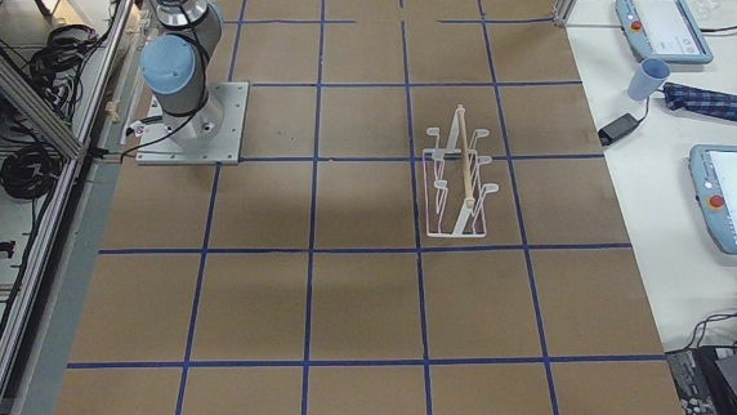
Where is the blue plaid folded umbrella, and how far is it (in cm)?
(680, 98), 132.4 cm
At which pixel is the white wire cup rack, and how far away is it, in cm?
(455, 196), 111.2 cm
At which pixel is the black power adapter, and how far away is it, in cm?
(626, 121), 130.0 cm
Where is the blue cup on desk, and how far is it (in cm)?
(651, 74), 130.3 cm
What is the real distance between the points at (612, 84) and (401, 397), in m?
1.071
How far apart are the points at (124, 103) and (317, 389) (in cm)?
186.9
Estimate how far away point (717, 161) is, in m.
1.222
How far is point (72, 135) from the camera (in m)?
1.964
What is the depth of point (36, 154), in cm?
193.5
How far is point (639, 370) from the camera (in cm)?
93.3
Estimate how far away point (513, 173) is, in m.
1.155
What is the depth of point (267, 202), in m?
1.120
